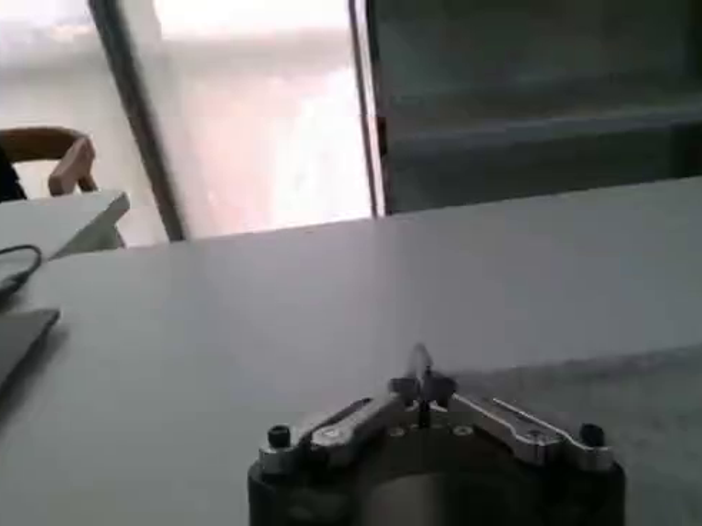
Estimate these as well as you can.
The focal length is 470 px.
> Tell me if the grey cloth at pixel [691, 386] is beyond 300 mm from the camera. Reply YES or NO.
NO
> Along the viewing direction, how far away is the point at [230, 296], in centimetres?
36.3 cm
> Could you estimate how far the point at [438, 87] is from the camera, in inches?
50.0 in
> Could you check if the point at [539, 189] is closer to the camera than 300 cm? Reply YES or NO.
YES
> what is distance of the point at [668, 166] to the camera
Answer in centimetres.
135.7 cm
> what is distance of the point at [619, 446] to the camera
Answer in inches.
7.8 in
